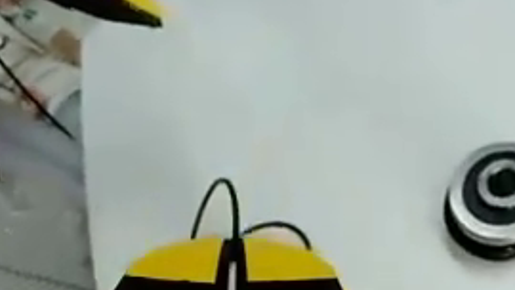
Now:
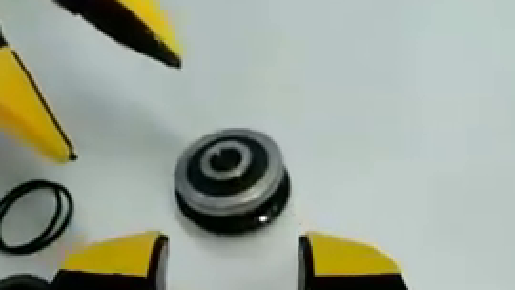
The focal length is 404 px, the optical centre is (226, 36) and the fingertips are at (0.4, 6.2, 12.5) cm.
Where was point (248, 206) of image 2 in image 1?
out of view
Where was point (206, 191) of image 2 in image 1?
[481, 216]
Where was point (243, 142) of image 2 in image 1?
out of view
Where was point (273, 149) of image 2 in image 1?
out of view
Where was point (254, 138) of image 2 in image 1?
out of view
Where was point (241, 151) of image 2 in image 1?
out of view
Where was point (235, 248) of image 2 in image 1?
[500, 274]
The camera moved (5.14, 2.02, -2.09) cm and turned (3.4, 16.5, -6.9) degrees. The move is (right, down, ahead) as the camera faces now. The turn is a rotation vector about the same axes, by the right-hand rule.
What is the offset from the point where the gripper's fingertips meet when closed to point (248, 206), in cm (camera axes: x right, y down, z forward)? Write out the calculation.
Match in image 1: out of view, so can't triangulate
Depth ~ 13.2 cm
Right of the camera ~ 0.8 cm
Down from the camera ~ 5.9 cm
Offset = (right, down, depth) - fingertips = (0.8, 5.9, 13.2) - (0.4, 6.2, 12.5) = (0.4, -0.3, 0.7) cm
Would closing now pinch that exact spot? maybe
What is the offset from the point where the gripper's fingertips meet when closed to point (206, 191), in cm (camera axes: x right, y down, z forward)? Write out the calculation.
Match in image 1: (481, 216)
Lens distortion: too large to triangulate
Depth ~ 13.7 cm
Right of the camera ~ -0.7 cm
Down from the camera ~ 5.5 cm
Offset = (right, down, depth) - fingertips = (-0.7, 5.5, 13.7) - (0.4, 6.2, 12.5) = (-1.1, -0.7, 1.2) cm
Would closing now pinch that exact spot? maybe
